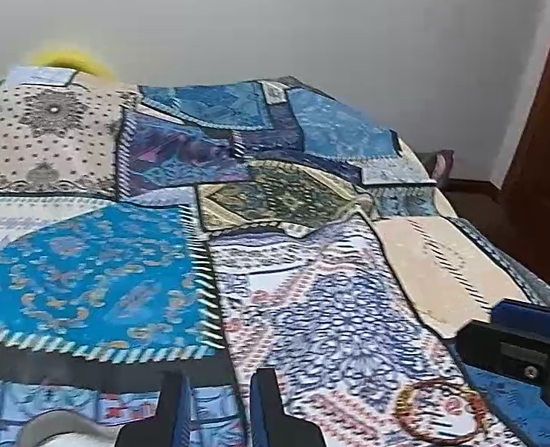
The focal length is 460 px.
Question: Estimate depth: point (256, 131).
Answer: Maybe 0.84 metres.

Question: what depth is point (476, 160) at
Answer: I'd estimate 2.22 metres.

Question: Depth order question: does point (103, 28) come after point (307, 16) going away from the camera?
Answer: no

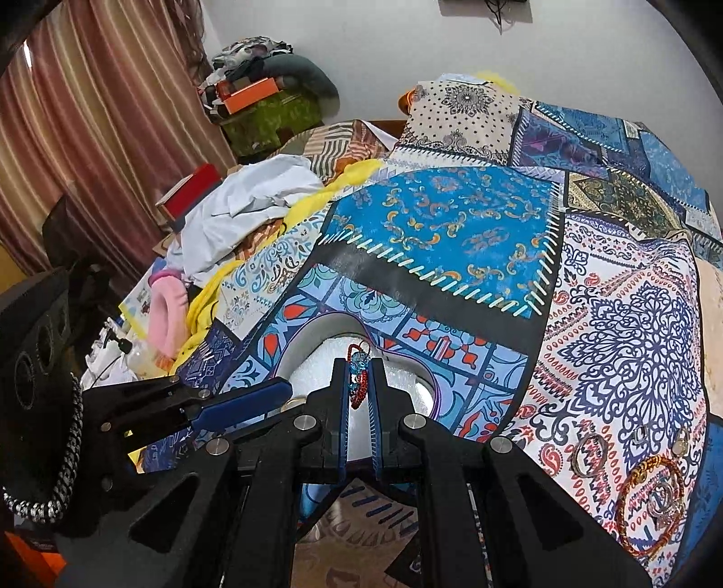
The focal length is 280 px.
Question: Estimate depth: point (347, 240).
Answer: Maybe 0.24 metres.

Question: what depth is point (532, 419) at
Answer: I'd estimate 0.11 metres.

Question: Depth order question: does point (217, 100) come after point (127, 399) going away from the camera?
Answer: yes

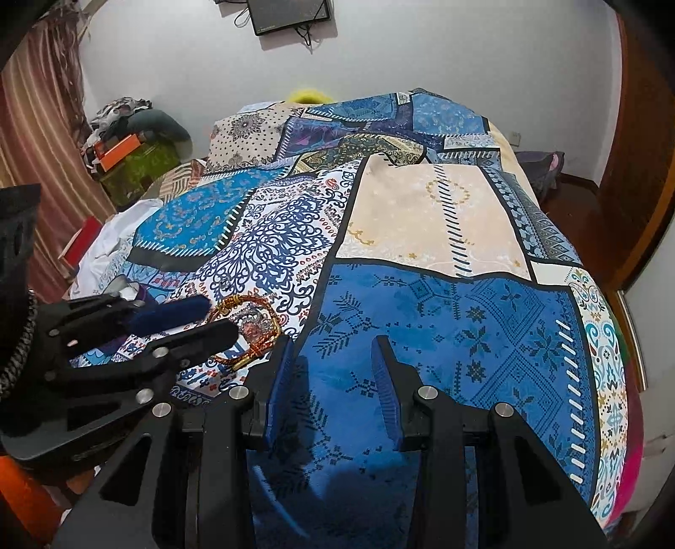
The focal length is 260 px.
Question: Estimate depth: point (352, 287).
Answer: Maybe 0.17 metres.

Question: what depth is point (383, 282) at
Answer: I'd estimate 0.17 metres.

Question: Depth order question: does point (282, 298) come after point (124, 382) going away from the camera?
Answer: yes

